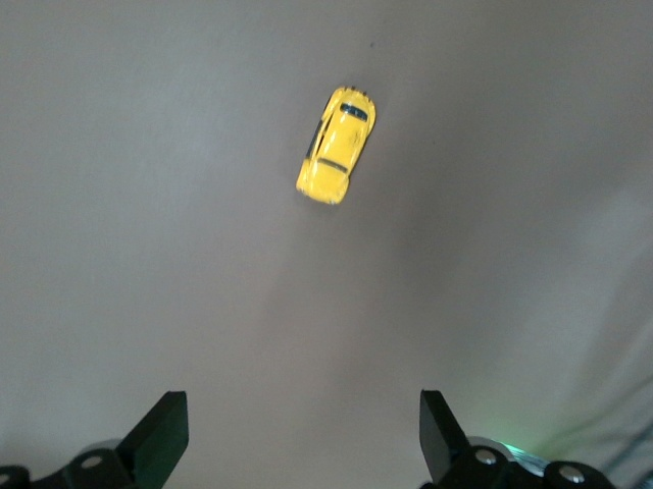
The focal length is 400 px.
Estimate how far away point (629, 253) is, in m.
0.456
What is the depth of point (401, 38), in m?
0.361
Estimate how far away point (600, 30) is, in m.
0.382
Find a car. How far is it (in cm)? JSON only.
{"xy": [337, 158], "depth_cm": 35.0}
